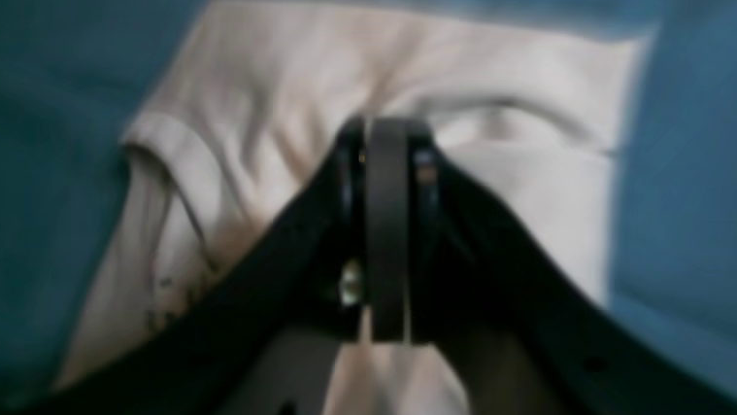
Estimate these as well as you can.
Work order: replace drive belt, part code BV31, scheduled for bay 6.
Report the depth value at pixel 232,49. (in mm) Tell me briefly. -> 237 mm from the camera.
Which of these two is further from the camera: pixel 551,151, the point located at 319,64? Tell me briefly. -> That's the point located at 319,64.
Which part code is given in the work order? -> The part code is BV31.
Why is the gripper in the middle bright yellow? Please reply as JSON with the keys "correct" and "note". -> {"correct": false, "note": "The gripper isn't yellow; it looks black."}
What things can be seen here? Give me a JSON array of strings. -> ["dark gripper", "crumpled pale fabric", "blue surface"]
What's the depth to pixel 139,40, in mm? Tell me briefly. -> It's 262 mm away.
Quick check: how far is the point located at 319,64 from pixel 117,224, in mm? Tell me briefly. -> The distance is about 118 mm.
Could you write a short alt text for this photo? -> A blurry close-up of a dark gripper in front of crumpled, pale fabric on a blue surface.
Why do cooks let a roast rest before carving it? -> Resting helps the meat hold on to more of its juices when it's cut.
